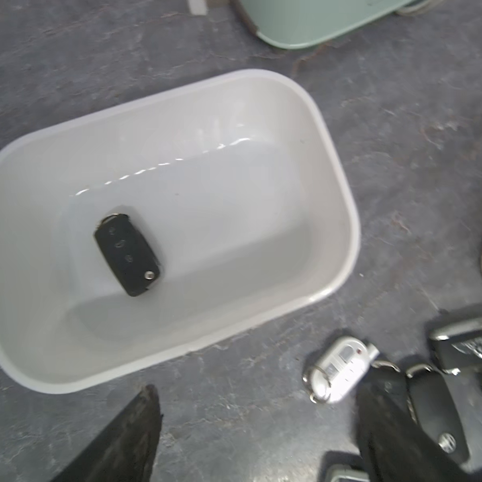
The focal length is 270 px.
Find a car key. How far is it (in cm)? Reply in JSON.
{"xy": [128, 254], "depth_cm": 22.2}
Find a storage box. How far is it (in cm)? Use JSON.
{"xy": [14, 292], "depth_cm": 18.9}
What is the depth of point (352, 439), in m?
0.22
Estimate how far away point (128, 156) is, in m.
0.23
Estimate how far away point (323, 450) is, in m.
0.22
